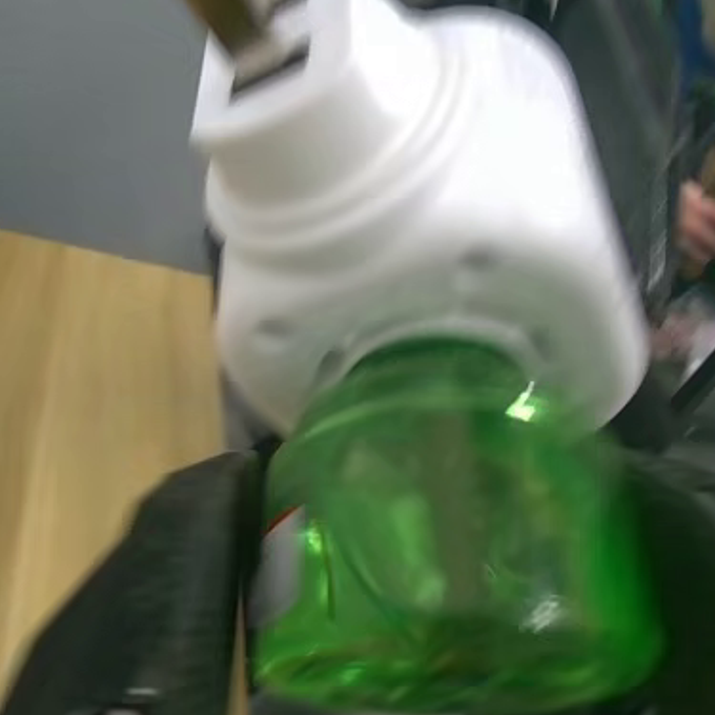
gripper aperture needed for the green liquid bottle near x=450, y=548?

That'd be about 4.1 centimeters.

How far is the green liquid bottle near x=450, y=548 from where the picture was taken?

The green liquid bottle near x=450, y=548 sits about 7.3 centimeters away.

